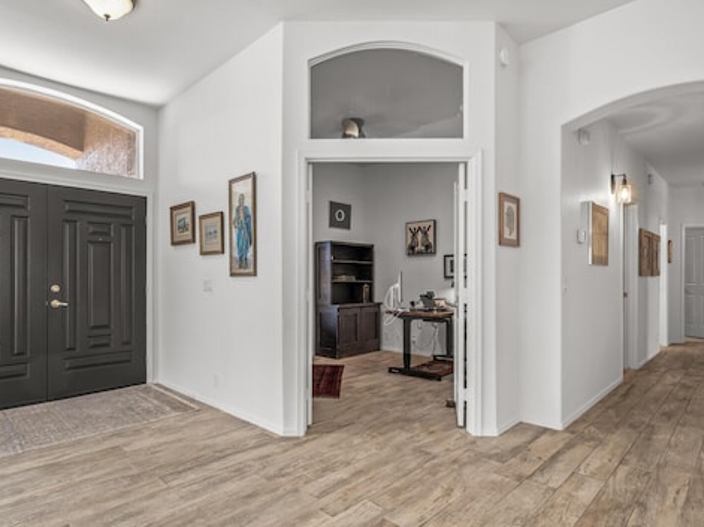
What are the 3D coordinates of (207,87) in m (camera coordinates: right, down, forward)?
(-1.33, -1.60, 4.30)

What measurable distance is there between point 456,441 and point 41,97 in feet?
15.4

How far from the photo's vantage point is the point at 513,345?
3782 mm

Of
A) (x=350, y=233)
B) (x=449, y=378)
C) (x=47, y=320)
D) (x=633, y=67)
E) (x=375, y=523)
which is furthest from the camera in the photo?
(x=350, y=233)

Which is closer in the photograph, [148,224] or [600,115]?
[600,115]

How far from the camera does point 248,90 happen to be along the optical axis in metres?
3.79

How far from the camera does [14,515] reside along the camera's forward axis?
2197 millimetres

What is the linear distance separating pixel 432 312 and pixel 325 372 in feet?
4.81

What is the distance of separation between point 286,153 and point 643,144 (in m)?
4.85

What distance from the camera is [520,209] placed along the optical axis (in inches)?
153

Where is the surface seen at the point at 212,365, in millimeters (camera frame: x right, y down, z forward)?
(-1257, 918, 4151)

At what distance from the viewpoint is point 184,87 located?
454cm

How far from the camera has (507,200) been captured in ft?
12.1

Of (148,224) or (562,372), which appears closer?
(562,372)

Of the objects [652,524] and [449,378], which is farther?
[449,378]

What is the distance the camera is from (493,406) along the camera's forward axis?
3.48 meters

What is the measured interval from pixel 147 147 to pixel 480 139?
342 centimetres

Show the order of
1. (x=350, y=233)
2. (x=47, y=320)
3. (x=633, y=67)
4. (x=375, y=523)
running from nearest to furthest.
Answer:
(x=375, y=523) < (x=633, y=67) < (x=47, y=320) < (x=350, y=233)

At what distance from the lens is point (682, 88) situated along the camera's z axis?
10.8 feet

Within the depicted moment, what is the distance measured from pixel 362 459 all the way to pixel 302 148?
85.8 inches

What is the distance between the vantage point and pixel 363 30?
3518 mm

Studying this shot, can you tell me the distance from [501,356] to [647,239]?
444cm

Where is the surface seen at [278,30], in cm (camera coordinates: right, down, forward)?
(-54, -169, 350)
